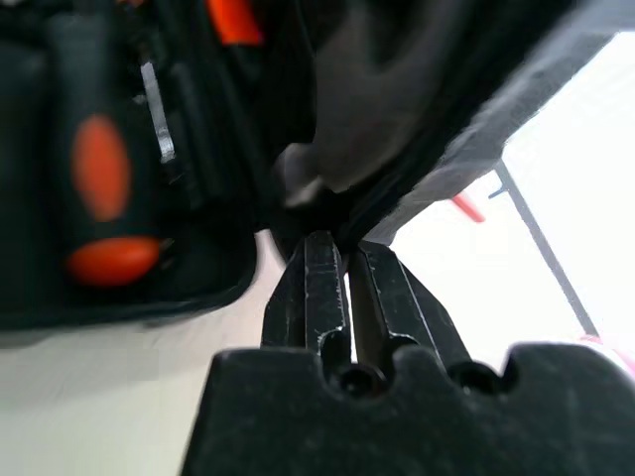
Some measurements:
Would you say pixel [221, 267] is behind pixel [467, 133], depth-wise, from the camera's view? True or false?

true

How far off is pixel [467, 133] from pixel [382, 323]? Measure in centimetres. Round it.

5

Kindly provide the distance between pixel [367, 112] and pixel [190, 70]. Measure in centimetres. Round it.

9

